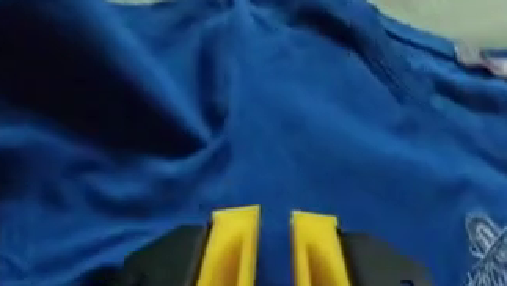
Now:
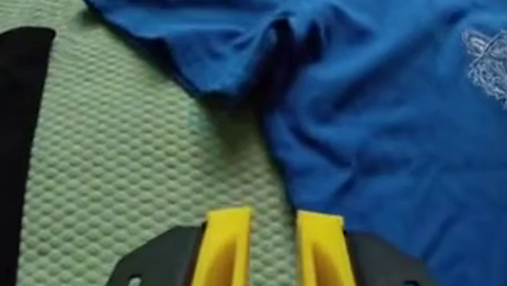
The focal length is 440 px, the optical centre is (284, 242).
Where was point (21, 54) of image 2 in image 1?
out of view
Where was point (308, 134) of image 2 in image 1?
moved
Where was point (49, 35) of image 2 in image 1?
out of view
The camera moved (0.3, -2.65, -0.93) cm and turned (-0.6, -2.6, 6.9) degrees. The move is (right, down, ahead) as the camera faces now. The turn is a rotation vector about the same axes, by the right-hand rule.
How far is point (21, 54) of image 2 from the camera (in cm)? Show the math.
In image 1: out of view, so can't triangulate
Depth by eye ≈ 28.3 cm
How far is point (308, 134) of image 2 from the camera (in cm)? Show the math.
In image 1: it moved, so can't triangulate
Depth by eye ≈ 28.4 cm
